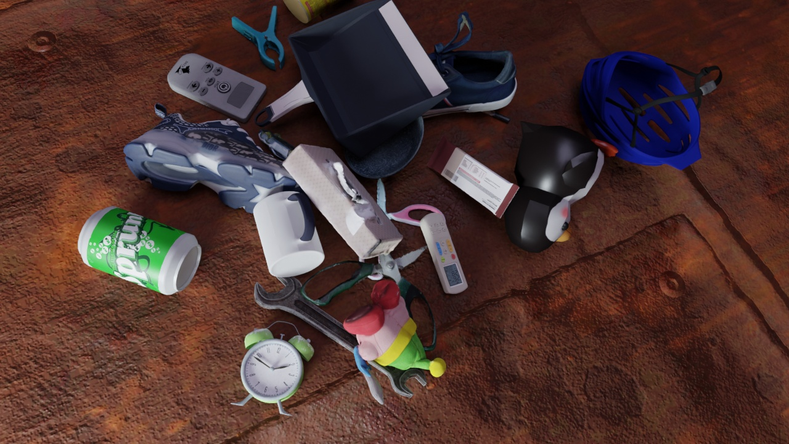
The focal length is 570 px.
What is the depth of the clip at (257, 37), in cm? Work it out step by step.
Opposite edges: (231, 18), (282, 67)
True size across the view ≈ 12.1 cm
Size in the image = √((282 − 231)² + (67 − 18)²) = 71 px
Depth = focal length × true size / size in the image = 570 × 12.1 / 71 = 97.1 cm
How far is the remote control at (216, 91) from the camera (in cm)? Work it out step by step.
Opposite edges: (172, 66), (258, 105)
True size across the view ≈ 15.3 cm
Size in the image = √((258 − 172)² + (105 − 66)²) = 94 px
Depth = focal length × true size / size in the image = 570 × 15.3 / 94 = 92.8 cm
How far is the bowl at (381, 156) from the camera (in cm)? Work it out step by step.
Opposite edges: (347, 164), (424, 128)
True size across the view ≈ 13.3 cm
Size in the image = √((424 − 347)² + (164 − 128)²) = 85 px
Depth = focal length × true size / size in the image = 570 × 13.3 / 85 = 89.2 cm
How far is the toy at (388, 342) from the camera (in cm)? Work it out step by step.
Opposite edges: (379, 280), (439, 377)
True size across the view ≈ 15.0 cm
Size in the image = √((439 − 379)² + (377 − 280)²) = 114 px
Depth = focal length × true size / size in the image = 570 × 15.0 / 114 = 75.0 cm
